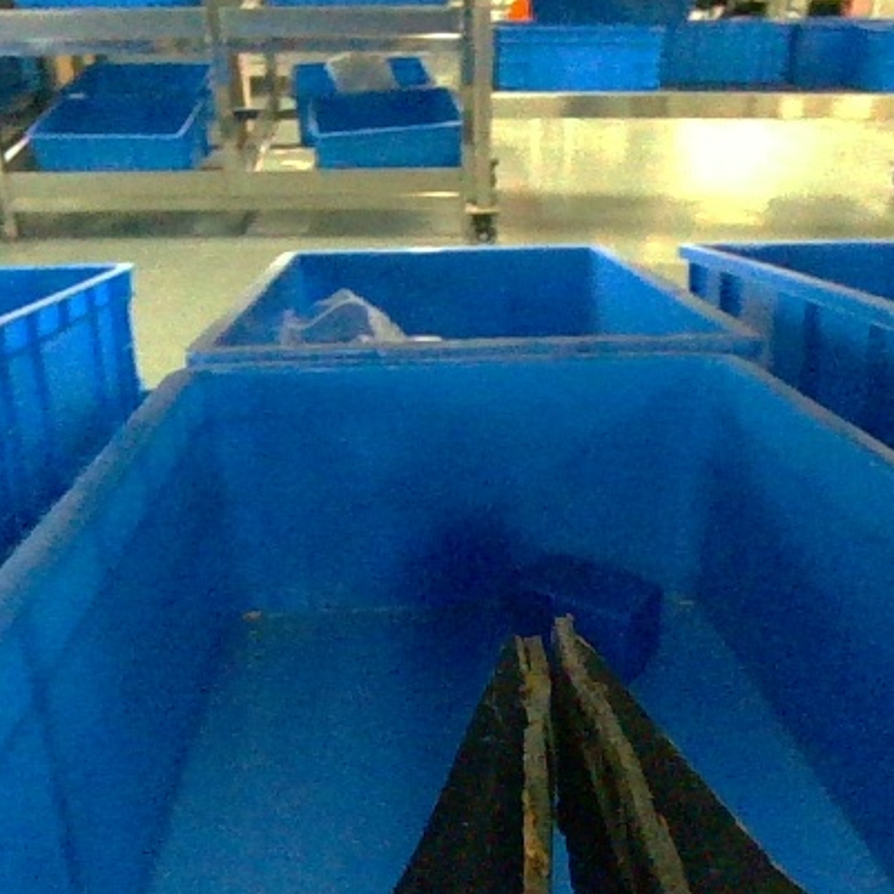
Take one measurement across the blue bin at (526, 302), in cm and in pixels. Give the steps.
Real span ≈ 33.7 cm
Opposite edges: (234, 308), (691, 300)
Apparent span = √((691 - 234)² + (308 - 300)²) = 457 px
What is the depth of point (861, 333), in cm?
59.9
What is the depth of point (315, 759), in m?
0.432
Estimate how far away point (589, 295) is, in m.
0.949
